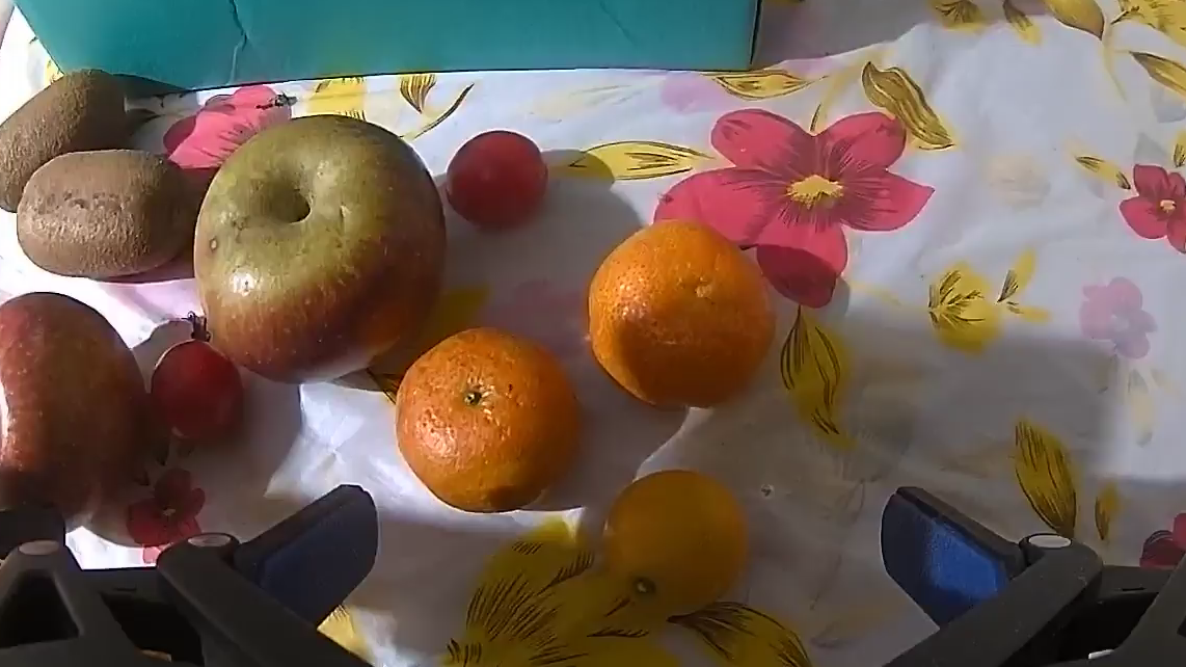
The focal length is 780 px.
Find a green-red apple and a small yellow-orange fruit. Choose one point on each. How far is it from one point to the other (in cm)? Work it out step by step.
Green-red apple: pixel (321, 247), depth ≈ 16.6 cm
Small yellow-orange fruit: pixel (679, 538), depth ≈ 16.1 cm
Difference across the image ≈ 10.2 cm
Depth difference = 16.6 - 16.1 = 0.5 cm
Straight-line distance = √(difference across the image² + depth difference²) = √(10.2² + 0.5²) = 10.2 cm
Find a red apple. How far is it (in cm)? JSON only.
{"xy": [46, 403], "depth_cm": 15.4}
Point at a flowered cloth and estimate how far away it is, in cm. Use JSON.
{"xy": [1084, 252], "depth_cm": 22.1}
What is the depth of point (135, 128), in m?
0.26
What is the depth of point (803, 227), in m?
0.23
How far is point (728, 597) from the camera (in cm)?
17.9
